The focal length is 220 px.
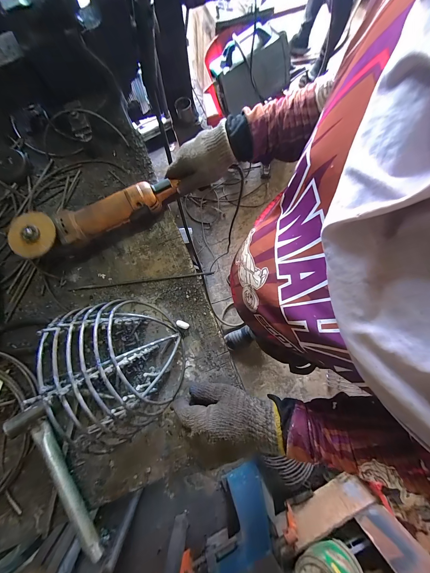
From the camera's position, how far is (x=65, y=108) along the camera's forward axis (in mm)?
421

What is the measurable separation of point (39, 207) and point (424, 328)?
0.634 metres

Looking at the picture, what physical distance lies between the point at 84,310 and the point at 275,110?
448 mm

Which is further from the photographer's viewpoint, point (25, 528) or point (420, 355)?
point (25, 528)

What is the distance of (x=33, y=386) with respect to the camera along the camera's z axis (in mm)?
382

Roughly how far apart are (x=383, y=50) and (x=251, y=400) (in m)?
0.396

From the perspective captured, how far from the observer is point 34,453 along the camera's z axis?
372 millimetres

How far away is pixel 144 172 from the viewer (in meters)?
0.475

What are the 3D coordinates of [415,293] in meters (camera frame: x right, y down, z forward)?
(0.126, 0.004, 0.137)

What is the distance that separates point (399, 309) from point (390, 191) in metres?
0.076

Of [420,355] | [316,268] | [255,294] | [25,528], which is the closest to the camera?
[420,355]

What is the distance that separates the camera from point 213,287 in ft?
4.340

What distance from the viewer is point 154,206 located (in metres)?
0.413

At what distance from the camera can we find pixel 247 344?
48.30 inches

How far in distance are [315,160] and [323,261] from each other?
9.6 cm

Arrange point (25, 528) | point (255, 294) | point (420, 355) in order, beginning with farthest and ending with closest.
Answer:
point (25, 528) > point (255, 294) > point (420, 355)

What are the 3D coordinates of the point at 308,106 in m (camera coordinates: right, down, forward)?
(0.139, -0.268, 0.323)

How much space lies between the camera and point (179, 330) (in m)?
0.405

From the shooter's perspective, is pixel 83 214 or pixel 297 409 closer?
pixel 297 409

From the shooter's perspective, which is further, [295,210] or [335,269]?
[295,210]

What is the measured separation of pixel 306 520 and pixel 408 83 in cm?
136.0

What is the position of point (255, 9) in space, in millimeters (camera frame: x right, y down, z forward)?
(193, -1336, 1044)

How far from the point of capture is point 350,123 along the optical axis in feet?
0.579
